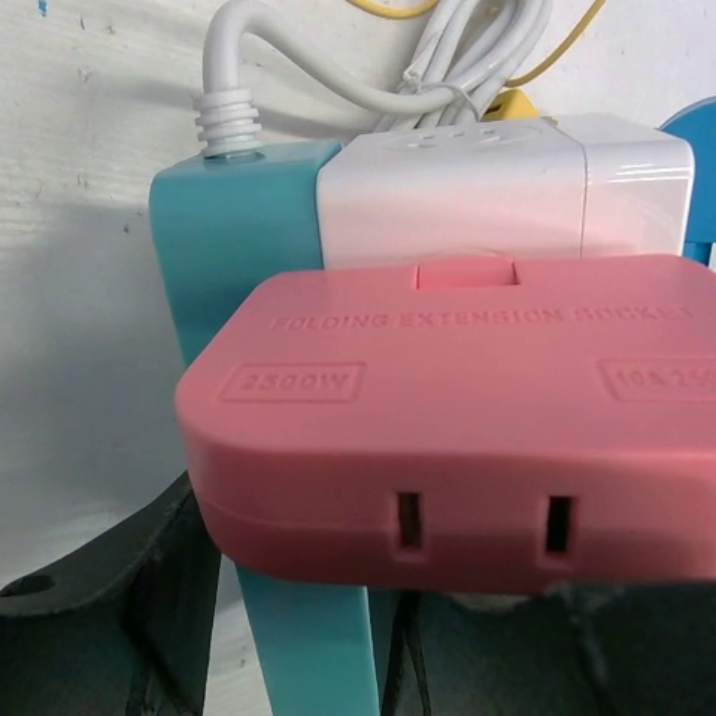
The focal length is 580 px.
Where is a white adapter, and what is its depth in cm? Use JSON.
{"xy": [585, 185], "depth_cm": 9.3}
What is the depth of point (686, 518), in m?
0.057
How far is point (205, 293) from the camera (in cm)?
11.3
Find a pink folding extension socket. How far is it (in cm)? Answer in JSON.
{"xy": [487, 424], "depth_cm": 6.1}
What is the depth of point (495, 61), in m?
0.231
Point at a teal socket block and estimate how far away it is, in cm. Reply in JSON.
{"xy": [234, 223], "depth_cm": 10.6}
